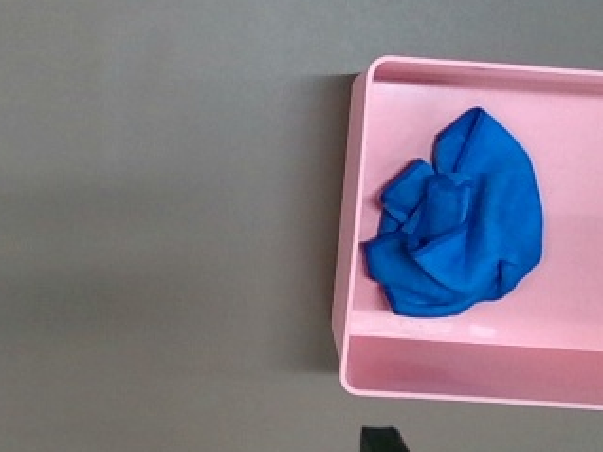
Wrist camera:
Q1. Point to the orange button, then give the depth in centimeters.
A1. No orange button in view

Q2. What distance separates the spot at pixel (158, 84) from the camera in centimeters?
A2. 59.2

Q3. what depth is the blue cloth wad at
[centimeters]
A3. 60.5

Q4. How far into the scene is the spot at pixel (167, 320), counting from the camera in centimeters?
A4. 63.0

